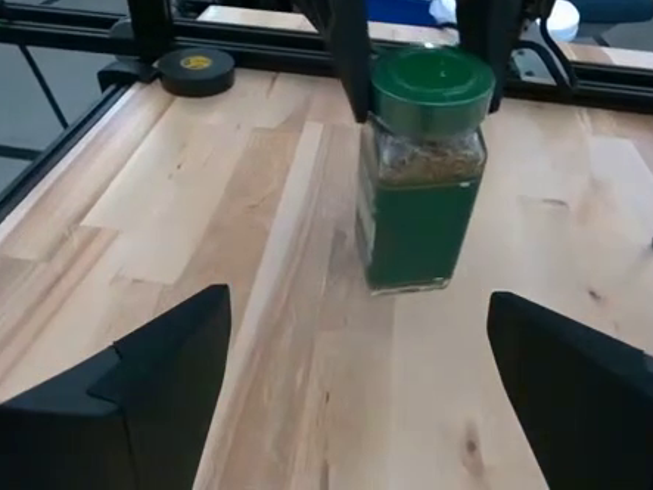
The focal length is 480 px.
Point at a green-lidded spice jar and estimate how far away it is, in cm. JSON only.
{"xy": [422, 166], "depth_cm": 17.7}
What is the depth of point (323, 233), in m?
0.34
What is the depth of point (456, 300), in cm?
29.9
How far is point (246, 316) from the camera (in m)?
0.28
